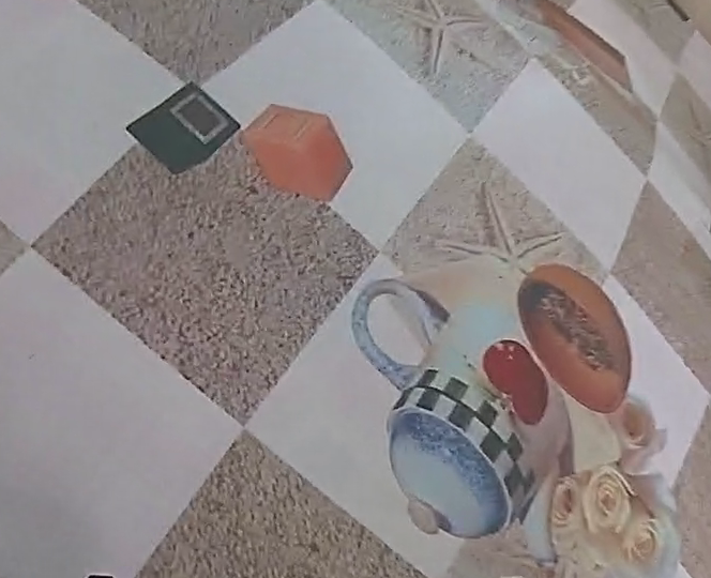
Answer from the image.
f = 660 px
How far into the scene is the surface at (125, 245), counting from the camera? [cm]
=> 15.0 cm
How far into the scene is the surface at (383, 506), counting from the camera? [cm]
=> 15.8 cm
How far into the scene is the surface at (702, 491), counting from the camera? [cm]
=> 21.4 cm
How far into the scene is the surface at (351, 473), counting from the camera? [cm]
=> 15.6 cm
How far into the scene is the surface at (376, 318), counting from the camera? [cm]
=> 17.3 cm
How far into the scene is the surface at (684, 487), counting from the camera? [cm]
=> 21.0 cm
